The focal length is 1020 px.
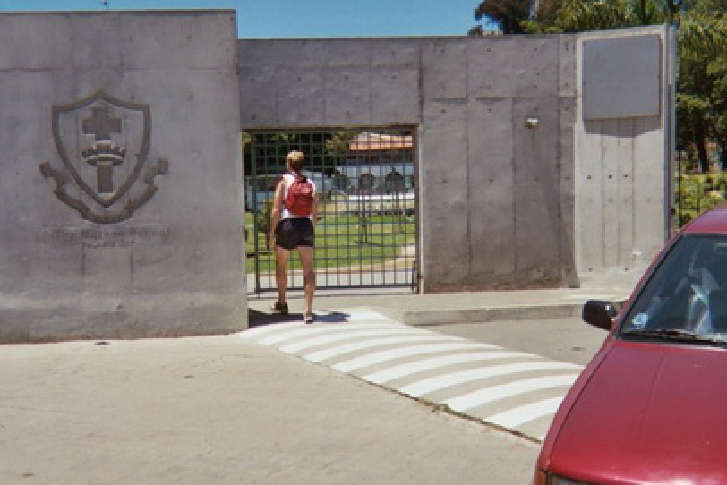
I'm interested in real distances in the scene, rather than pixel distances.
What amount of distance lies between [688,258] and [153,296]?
22.5 ft

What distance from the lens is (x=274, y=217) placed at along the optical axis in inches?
430

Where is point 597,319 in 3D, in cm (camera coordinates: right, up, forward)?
(123, -41, 532)

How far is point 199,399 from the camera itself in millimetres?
8071

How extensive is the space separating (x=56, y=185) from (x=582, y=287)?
6.80 metres

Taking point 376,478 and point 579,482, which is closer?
point 579,482

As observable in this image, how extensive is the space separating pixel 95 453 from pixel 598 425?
3.86 metres

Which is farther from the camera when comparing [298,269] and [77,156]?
[298,269]

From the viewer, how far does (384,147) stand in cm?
1388

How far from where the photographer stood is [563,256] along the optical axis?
43.9 ft

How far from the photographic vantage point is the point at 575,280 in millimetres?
13429

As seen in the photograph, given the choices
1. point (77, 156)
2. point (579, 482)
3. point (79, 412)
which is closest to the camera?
point (579, 482)

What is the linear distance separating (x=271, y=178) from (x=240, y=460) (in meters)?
7.76

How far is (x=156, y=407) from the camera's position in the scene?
25.8 feet

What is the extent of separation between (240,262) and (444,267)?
3379 millimetres

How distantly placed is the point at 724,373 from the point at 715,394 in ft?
0.72

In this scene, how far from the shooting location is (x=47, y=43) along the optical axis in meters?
10.5

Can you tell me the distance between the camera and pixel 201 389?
845cm

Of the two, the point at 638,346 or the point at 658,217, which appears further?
the point at 658,217

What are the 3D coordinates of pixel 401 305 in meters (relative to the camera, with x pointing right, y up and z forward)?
(0.47, -0.76, 12.33)

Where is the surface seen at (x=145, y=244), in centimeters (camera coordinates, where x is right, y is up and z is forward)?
(-226, -2, 1069)

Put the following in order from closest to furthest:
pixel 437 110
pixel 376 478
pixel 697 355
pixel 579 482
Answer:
pixel 579 482 < pixel 697 355 < pixel 376 478 < pixel 437 110

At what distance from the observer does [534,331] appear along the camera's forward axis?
37.1ft
